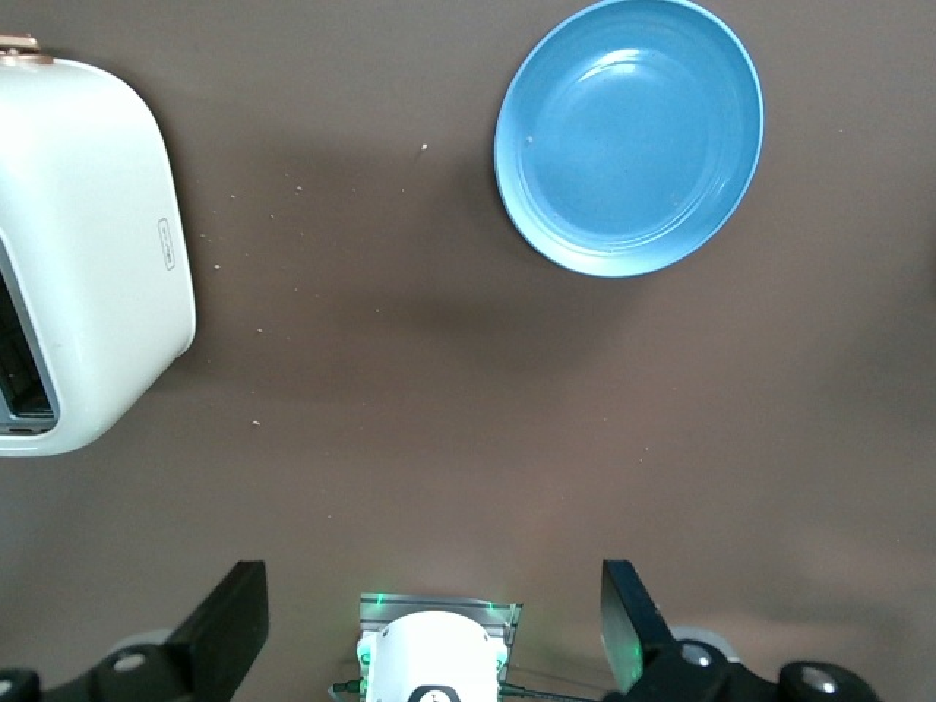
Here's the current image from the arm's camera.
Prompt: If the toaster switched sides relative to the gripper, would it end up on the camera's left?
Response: No.

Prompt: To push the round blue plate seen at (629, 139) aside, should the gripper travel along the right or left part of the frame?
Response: Right.

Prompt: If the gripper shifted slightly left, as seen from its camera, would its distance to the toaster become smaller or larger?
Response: Smaller.

